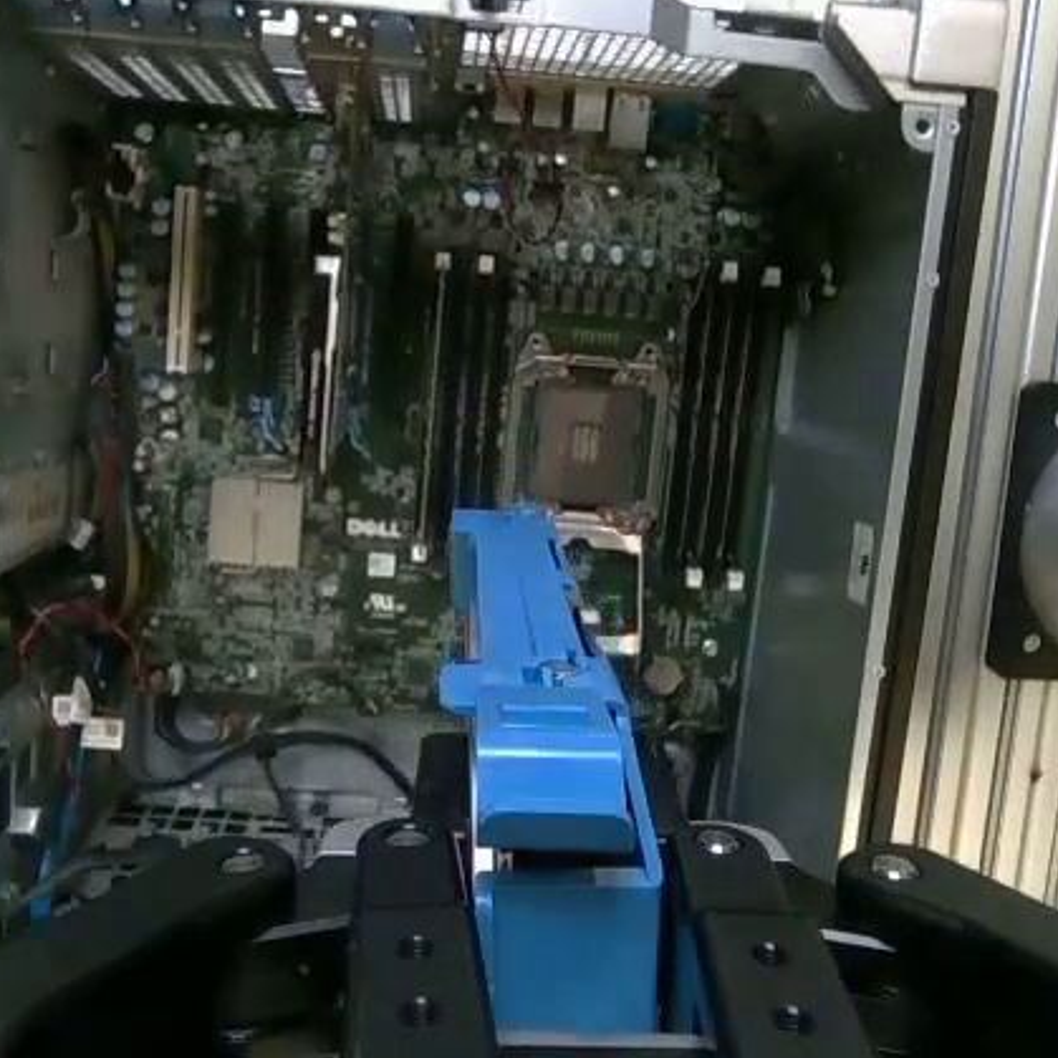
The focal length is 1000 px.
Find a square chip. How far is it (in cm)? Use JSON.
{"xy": [587, 455], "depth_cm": 49.7}
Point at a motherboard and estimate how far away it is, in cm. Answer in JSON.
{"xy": [385, 329], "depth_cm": 48.7}
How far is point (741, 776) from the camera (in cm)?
51.1
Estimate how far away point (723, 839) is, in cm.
11.9
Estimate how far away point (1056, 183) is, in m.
0.517
